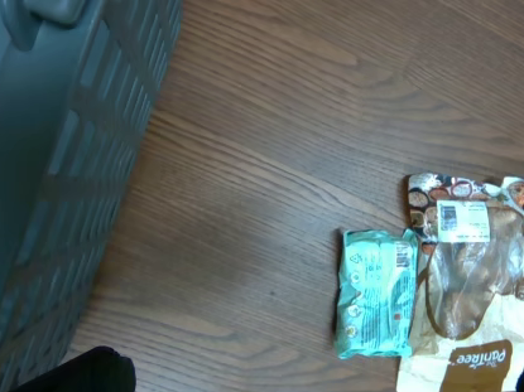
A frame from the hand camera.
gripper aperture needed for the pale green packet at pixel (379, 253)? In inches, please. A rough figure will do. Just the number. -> 3
